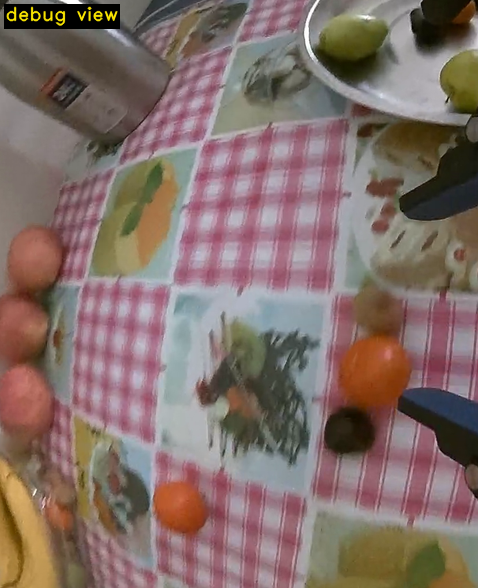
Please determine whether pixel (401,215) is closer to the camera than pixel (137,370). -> yes
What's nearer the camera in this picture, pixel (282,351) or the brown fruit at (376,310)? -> brown fruit at (376,310)
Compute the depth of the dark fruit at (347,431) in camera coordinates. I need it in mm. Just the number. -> 158
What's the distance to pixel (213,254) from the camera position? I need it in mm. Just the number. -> 242
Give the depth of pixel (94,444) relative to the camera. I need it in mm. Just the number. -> 279
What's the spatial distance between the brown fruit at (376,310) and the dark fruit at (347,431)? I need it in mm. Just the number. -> 61
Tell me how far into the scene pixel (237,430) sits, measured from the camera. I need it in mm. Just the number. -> 209
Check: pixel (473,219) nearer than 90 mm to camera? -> no
